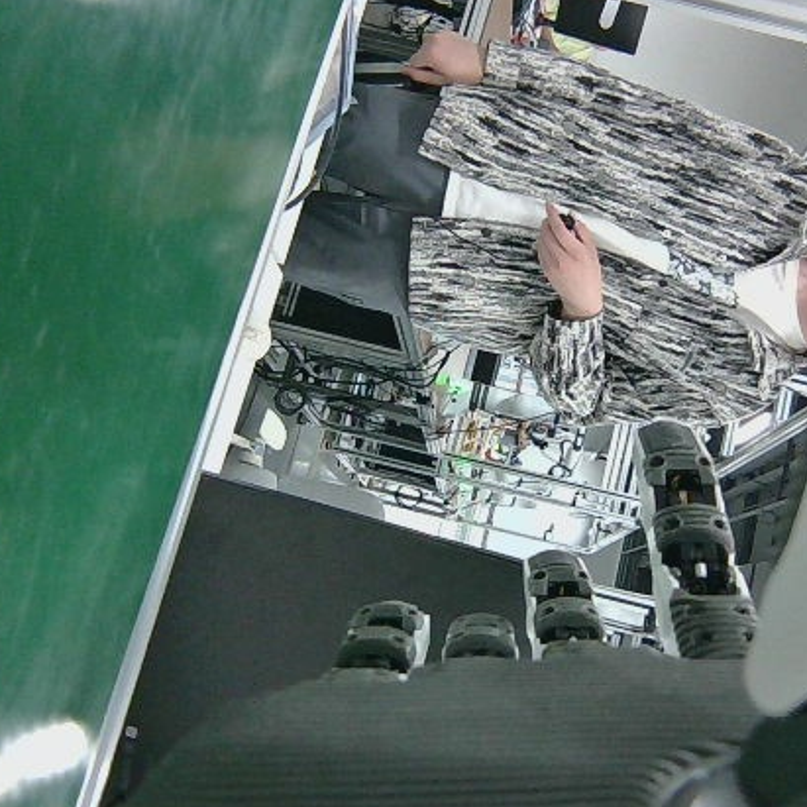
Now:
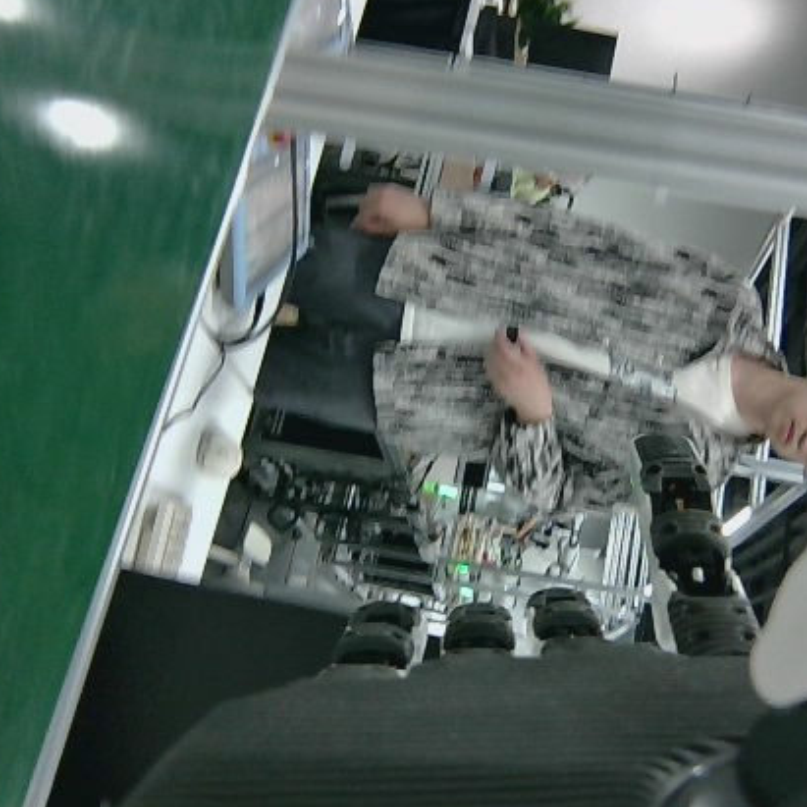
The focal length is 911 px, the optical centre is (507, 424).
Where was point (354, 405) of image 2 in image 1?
[385, 286]
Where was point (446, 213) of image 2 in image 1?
[502, 68]
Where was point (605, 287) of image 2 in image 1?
[670, 170]
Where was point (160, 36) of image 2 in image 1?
out of view
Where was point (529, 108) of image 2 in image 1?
out of view
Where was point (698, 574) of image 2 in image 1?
on the gripper
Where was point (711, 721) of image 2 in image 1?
on the gripper
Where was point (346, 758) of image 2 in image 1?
on the gripper
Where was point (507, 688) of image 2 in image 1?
on the gripper
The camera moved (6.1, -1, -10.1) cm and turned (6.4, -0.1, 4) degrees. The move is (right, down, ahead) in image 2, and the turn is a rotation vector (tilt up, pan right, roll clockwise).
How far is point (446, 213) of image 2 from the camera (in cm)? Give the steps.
Match in image 1: (502, 68)
Lens distortion: small
With the camera's turn undone = (502, 68) rotated by (-6.4, 0.1, -4) degrees = (483, 182)
Disparity in x = 483 − 446 = 37 px
Pixels from centre = 483 − 507 = -24 px
Depth = (focal length × move right − pixels from centre × move ahead) ÷ disparity = (911 × 6.1 − (-24) × (-10.1)) ÷ 37 = (5557.1 − 242.4) ÷ 37 = 5314.7 ÷ 37 = 143.6 cm
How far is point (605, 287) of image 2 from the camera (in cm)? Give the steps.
Match in image 1: (670, 170)
Lens distortion: small
With the camera's turn undone = (670, 170) rotated by (-6.4, 0.1, -4) degrees = (653, 266)
Disparity in x = 653 − 605 = 48 px
Pixels from centre = 653 − 507 = 146 px
Depth = (focal length × move right − pixels from centre × move ahead) ÷ disparity = (911 × 6.1 − 146 × (-10.1)) ÷ 48 = (5557.1 − (-1474.6)) ÷ 48 = 7031.7 ÷ 48 = 146.5 cm
